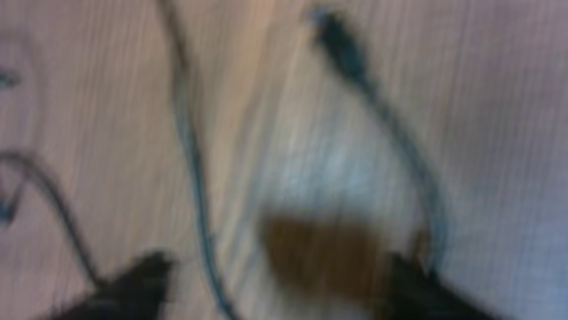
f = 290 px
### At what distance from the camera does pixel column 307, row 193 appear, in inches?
about 5 in

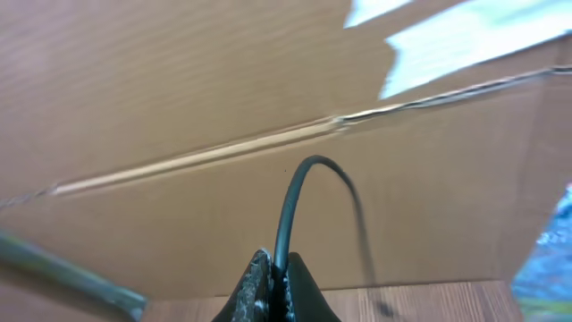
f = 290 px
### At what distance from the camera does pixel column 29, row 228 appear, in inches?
about 19 in

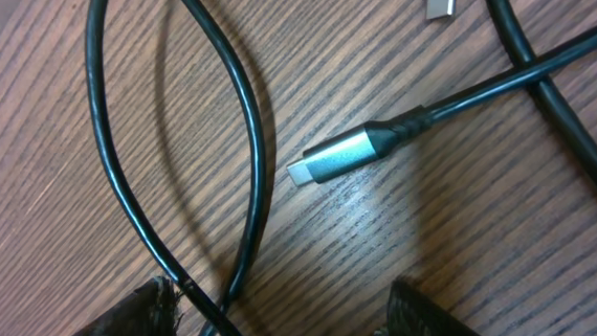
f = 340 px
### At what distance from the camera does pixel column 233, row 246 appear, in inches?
about 5 in

